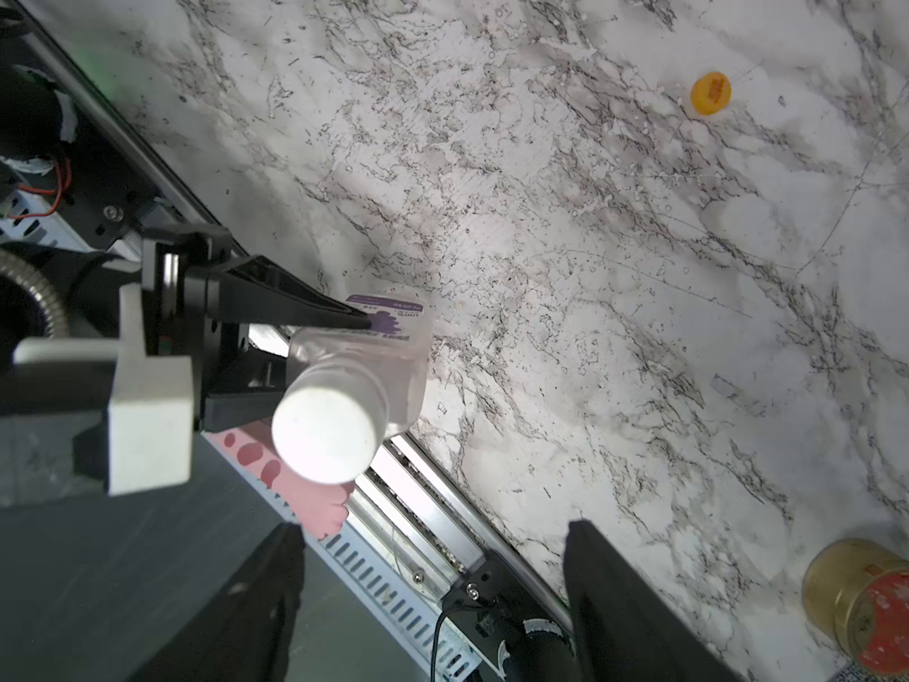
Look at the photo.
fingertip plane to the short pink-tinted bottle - 11.8 cm
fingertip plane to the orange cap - 30.9 cm
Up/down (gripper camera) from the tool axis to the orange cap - up
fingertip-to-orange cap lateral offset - 22.6 cm right
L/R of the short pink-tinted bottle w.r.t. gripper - left
